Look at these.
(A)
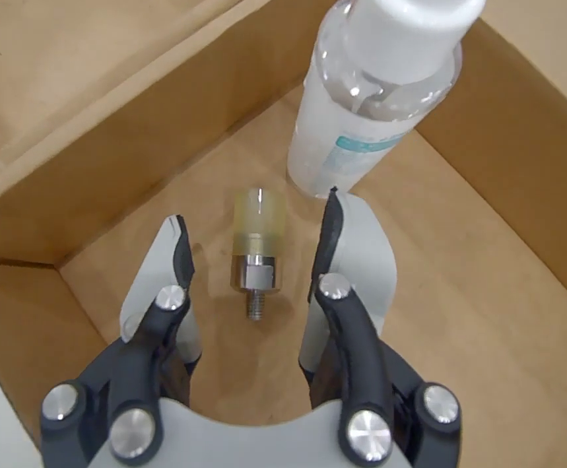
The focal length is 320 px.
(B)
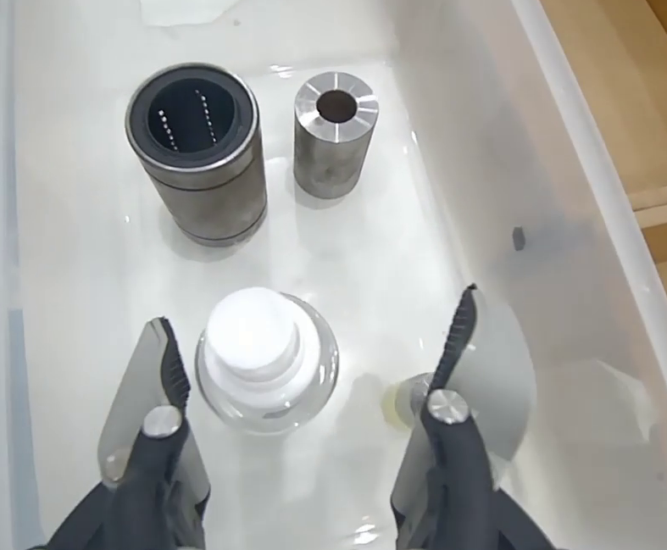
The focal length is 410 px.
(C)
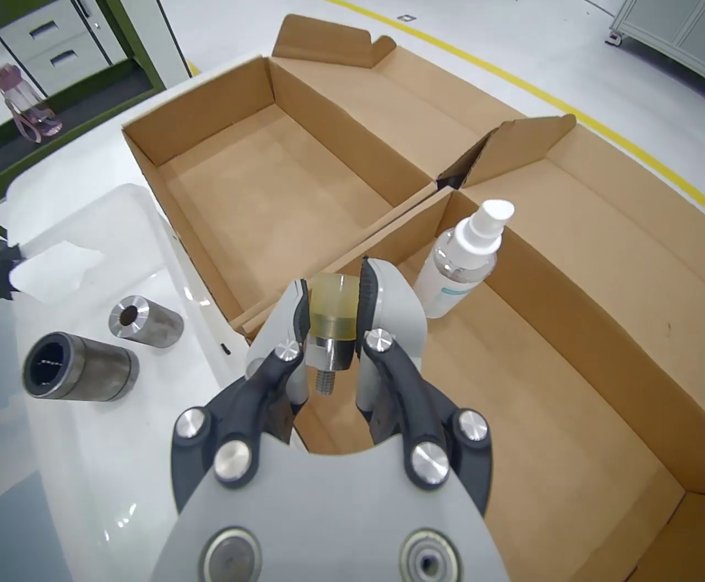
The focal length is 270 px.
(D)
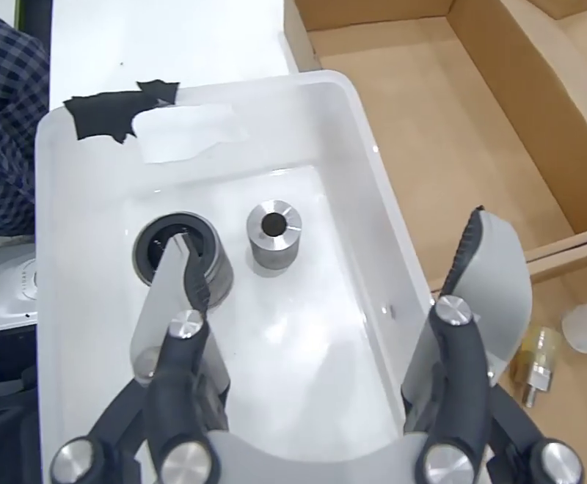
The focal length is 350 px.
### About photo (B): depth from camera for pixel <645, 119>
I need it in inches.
10.6

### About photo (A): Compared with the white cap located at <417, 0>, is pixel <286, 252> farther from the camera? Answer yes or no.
yes

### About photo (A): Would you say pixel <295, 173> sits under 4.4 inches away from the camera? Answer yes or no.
no

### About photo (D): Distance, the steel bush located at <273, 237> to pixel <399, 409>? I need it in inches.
6.0

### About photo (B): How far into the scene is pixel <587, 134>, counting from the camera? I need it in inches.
5.4

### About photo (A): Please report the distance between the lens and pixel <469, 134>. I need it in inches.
6.2

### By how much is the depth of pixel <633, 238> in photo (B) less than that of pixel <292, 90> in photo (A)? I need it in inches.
2.2

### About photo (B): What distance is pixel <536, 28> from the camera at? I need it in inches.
5.9

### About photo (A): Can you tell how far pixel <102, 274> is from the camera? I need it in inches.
6.3

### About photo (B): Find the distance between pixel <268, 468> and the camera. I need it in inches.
7.1

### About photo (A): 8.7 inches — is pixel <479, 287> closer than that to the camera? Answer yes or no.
yes

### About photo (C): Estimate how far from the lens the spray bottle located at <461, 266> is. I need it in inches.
6.2

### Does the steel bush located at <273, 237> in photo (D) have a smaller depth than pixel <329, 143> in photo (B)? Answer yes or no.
no

